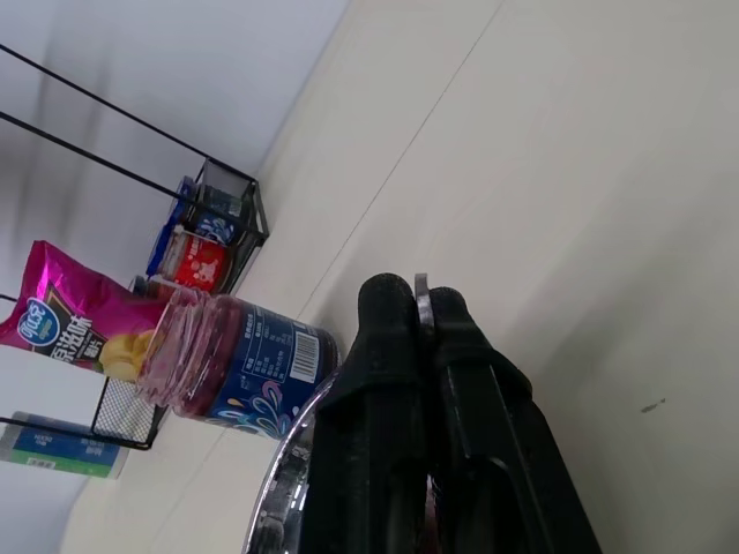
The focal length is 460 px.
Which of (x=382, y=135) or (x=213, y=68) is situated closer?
(x=382, y=135)

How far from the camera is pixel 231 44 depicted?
564 mm

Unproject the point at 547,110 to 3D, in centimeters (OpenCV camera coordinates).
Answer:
(7.1, -6.5, 17.8)

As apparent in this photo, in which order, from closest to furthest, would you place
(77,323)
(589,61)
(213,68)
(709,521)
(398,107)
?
(709,521), (589,61), (398,107), (77,323), (213,68)

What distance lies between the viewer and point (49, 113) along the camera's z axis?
548 mm

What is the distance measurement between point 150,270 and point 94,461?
1.006ft

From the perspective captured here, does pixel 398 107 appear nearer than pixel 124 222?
Yes

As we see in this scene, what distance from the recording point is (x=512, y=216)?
0.557ft

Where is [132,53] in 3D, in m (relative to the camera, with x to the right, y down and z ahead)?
(-0.278, -0.266, 0.538)

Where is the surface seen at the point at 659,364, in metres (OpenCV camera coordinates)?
(0.069, 0.021, 0.106)

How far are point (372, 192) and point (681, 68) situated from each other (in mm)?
176

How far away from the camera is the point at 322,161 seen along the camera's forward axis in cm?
40.5

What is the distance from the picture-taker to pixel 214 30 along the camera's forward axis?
0.552m

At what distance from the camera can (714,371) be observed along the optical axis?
96mm

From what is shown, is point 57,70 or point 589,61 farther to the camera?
point 57,70

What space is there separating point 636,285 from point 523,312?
35 mm

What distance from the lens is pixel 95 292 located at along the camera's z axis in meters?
0.479

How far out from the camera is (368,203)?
0.926ft

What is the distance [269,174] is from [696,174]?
19.66 inches

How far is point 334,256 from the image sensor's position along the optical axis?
0.293 metres

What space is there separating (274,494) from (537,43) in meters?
0.220

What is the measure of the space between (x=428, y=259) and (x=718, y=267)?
0.113 meters

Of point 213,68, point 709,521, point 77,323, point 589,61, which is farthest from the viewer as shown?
point 213,68
